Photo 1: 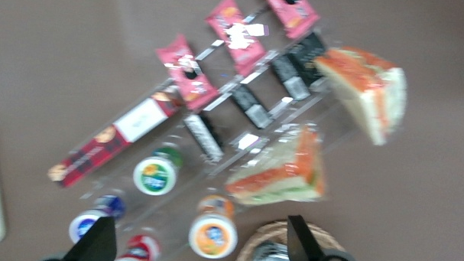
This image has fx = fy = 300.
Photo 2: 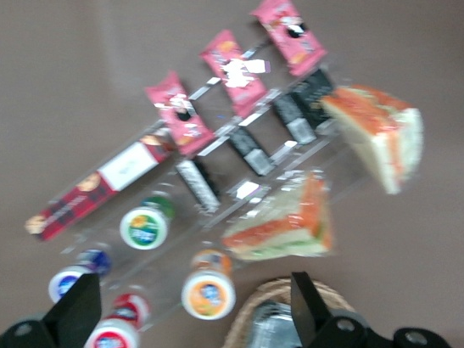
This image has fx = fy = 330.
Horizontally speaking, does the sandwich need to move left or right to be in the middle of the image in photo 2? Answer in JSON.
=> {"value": "left"}
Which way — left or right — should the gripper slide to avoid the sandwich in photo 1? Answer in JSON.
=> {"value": "left"}
